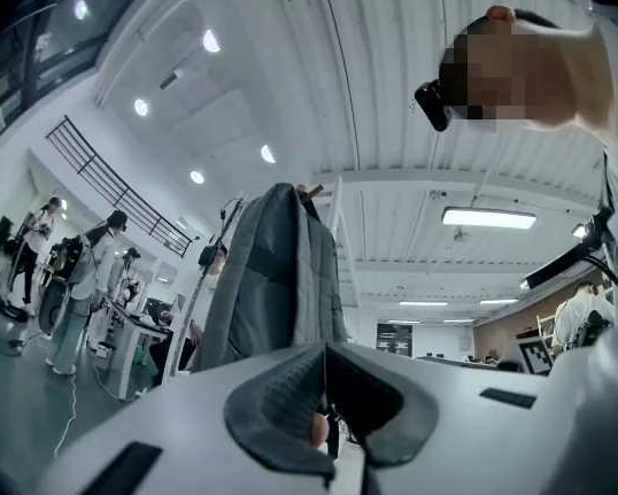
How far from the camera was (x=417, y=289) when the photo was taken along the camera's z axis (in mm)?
3687

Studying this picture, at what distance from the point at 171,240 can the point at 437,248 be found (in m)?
5.991

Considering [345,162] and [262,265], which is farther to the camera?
[345,162]

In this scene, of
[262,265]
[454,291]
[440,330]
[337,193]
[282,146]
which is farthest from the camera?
[440,330]

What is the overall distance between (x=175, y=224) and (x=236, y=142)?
3.337 m

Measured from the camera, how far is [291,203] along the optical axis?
13.03 inches

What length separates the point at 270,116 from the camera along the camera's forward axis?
1.173 metres

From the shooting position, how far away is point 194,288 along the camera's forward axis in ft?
2.146

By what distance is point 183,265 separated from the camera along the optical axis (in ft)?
13.388

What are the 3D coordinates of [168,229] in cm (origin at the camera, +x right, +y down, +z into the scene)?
(-365.2, -53.7, 392.3)

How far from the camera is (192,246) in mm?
4324

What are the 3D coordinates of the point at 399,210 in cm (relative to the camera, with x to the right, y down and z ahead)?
(113.4, -48.7, 202.1)

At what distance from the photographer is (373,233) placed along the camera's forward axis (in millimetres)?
2528

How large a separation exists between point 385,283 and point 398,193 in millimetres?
2465

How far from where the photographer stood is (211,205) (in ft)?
10.516

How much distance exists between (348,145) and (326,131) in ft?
0.785

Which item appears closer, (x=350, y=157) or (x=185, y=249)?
(x=350, y=157)

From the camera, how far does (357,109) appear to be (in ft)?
3.949

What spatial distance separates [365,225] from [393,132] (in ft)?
4.352

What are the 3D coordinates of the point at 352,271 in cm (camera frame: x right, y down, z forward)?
(34.1, 19.0, 133.4)

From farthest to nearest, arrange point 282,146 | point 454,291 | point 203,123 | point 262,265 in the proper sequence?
point 454,291, point 203,123, point 282,146, point 262,265

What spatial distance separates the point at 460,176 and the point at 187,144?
334.7 centimetres

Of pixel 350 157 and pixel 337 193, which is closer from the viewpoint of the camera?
pixel 337 193
